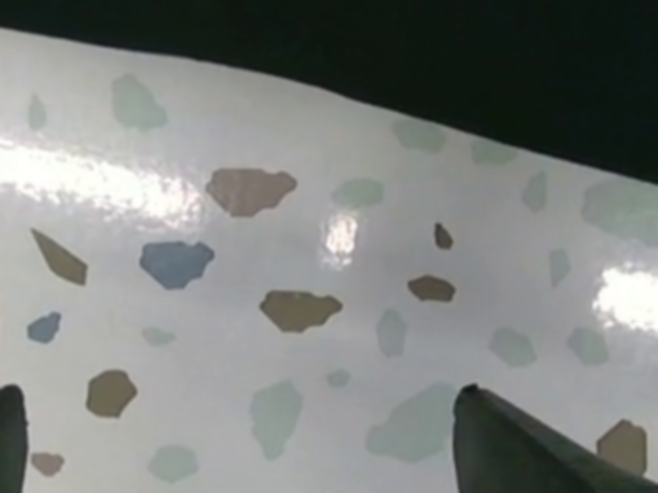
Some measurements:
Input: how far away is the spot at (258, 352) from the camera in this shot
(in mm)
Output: 216 millimetres
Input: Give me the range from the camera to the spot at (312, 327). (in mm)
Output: 212 millimetres
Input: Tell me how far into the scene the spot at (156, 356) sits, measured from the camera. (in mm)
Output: 222 millimetres
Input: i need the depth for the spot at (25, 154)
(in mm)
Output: 213 millimetres
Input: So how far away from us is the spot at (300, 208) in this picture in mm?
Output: 205 millimetres
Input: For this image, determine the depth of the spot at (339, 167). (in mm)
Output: 201 millimetres
